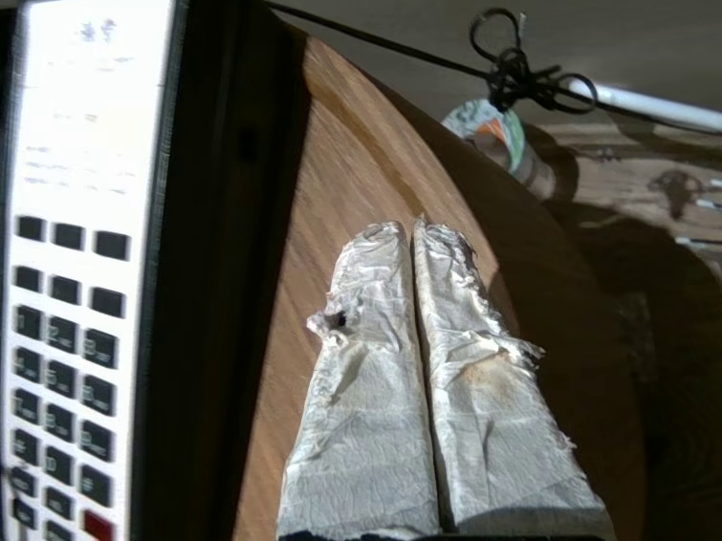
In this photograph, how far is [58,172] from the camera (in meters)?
0.197

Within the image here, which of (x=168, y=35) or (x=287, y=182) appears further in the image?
(x=287, y=182)

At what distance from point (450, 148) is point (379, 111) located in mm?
26

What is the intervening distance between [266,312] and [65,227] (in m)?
0.070

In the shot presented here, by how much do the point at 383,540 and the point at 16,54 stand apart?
0.214 meters

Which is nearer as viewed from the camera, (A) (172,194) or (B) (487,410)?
(B) (487,410)

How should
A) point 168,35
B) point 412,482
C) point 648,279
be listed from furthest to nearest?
point 648,279, point 168,35, point 412,482

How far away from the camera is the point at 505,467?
7.3 centimetres

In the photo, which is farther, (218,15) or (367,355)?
(218,15)

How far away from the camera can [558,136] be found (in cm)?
70.6

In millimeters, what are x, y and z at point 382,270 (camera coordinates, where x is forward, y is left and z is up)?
(102, -3, 0)

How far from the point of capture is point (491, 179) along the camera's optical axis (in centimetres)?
20.4

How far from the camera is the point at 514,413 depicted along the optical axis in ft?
0.259

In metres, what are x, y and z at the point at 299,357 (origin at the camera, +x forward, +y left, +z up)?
(0.204, 0.021, -0.029)

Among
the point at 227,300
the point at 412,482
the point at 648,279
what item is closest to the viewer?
the point at 412,482

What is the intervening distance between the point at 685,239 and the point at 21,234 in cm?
65.4

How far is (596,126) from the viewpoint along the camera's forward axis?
26.83 inches

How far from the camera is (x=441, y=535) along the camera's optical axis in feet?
0.213

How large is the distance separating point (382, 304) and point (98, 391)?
0.131 meters

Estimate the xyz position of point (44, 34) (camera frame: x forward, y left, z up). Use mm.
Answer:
(199, 104, 77)

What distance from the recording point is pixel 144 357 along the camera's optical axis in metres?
0.177

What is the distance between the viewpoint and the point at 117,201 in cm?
18.2
